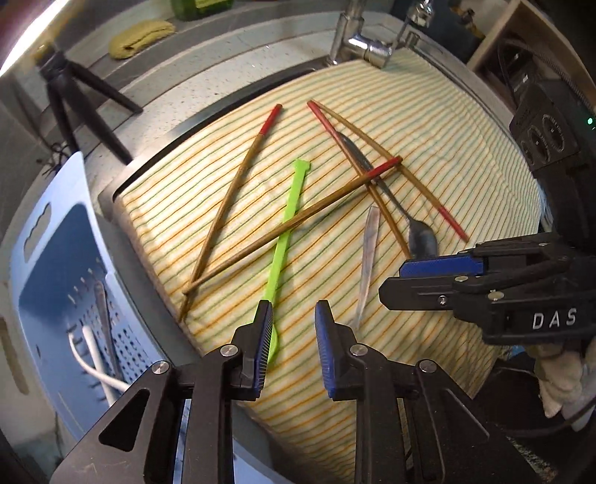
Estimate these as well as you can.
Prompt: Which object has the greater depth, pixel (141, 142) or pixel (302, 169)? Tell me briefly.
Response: Pixel (141, 142) is farther.

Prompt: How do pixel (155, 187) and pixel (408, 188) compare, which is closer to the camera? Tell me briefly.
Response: That's pixel (155, 187).

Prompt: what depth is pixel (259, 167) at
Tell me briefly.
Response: That's 190 mm.

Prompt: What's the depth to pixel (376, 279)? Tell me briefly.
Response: Its depth is about 180 mm.

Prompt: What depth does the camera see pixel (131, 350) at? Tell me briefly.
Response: Looks like 165 mm.

